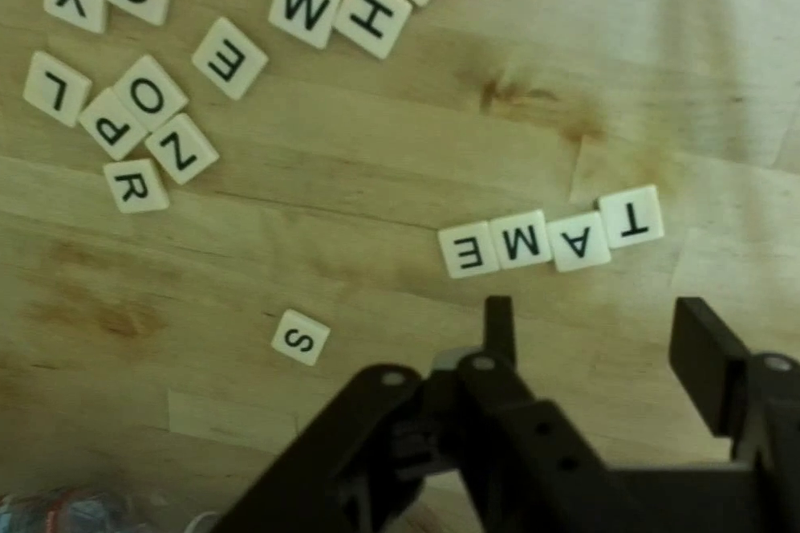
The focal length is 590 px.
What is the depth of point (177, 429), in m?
0.266
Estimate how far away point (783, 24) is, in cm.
16.9
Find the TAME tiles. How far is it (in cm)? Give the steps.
Position in the image: (557, 237)
Edge pixels: (445, 263), (662, 217)
Apparent span = sqrt((662 - 445)^2 + (263 - 217)^2) = 222 px
Actual span ≈ 7.6 cm
Depth = focal length * actual span / apparent span = 590 * 7.6 / 222 = 20.2 cm
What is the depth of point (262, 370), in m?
0.246
